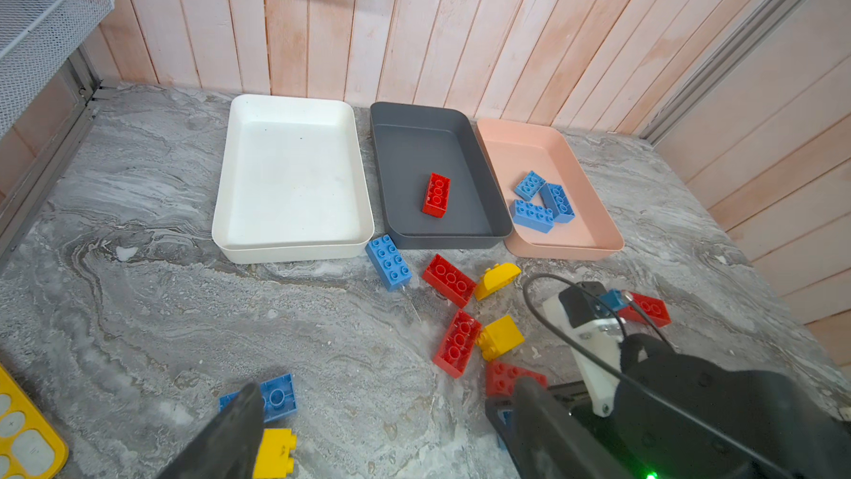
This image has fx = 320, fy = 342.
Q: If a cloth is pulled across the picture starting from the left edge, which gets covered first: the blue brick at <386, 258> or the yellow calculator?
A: the yellow calculator
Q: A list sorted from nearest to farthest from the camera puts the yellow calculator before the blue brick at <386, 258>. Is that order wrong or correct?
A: correct
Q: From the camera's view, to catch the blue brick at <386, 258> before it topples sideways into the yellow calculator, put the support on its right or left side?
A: left
